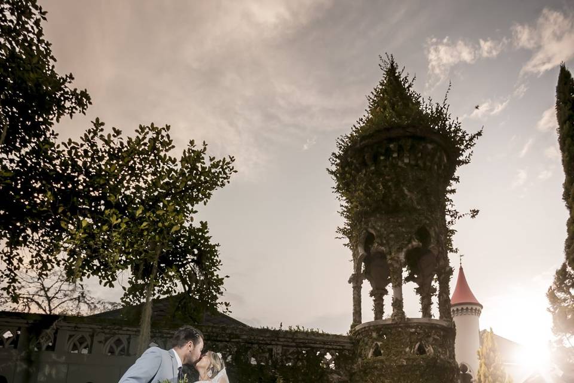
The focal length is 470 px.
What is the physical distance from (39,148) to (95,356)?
5.68m

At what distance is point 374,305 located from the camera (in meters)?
19.7

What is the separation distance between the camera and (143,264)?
42.7ft

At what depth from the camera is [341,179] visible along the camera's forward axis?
59.8 feet

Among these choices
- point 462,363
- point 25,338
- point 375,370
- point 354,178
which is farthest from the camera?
point 462,363

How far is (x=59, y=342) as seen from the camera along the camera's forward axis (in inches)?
477

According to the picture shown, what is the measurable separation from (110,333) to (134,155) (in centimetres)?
483

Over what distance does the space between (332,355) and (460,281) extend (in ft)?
131

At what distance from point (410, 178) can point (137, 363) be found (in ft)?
43.0

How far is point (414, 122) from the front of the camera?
54.3 feet

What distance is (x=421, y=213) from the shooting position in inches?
620

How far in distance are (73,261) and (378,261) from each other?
11779 millimetres

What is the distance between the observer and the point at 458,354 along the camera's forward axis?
44.5 metres

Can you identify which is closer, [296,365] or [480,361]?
[296,365]

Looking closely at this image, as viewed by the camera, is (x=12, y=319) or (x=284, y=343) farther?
(x=284, y=343)

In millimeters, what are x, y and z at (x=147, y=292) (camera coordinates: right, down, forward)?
(-3569, 2602, 12039)

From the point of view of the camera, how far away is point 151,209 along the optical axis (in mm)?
12523

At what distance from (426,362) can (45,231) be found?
11.3 m

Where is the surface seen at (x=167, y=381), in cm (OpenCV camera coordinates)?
(-120, 190, 470)

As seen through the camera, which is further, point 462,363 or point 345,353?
point 462,363

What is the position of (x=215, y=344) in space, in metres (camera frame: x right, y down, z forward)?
(-2.06, 4.42, 13.51)

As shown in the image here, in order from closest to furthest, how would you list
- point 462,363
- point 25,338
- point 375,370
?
point 25,338 < point 375,370 < point 462,363

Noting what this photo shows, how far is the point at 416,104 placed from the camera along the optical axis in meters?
19.4
